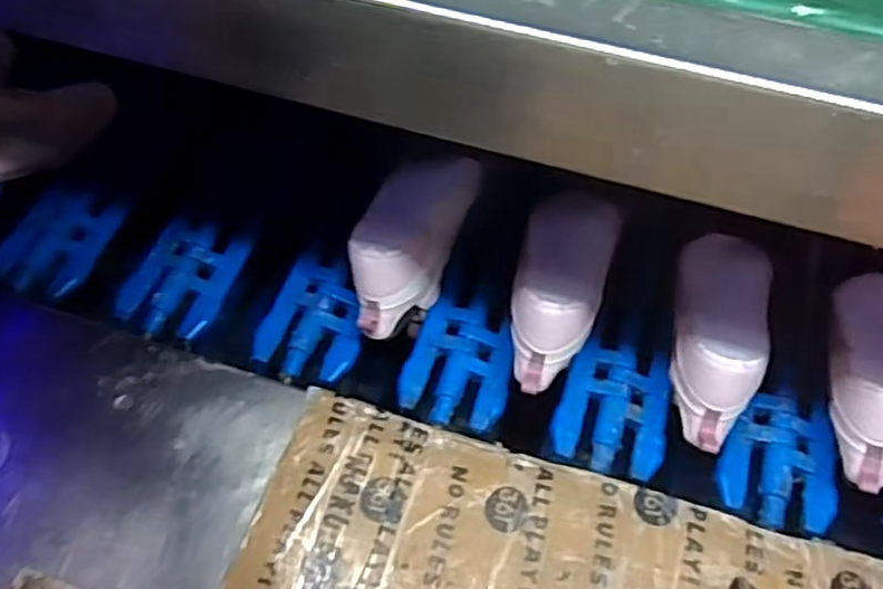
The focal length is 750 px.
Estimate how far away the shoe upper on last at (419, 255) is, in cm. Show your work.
Edges: (450, 156), (376, 341)
True size: about 18.0 cm
Apparent size = sqrt((450 - 376)^2 + (341 - 156)^2) = 199 px
Distance from the camera = focal length * true size / apparent size = 750 * 18.0 / 199 = 67.8 cm
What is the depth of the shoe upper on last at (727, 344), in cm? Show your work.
Edges: (726, 234), (712, 454)
True size: about 18.0 cm
Apparent size = sqrt((726 - 712)^2 + (454 - 234)^2) = 220 px
Distance from the camera = focal length * true size / apparent size = 750 * 18.0 / 220 = 61.4 cm
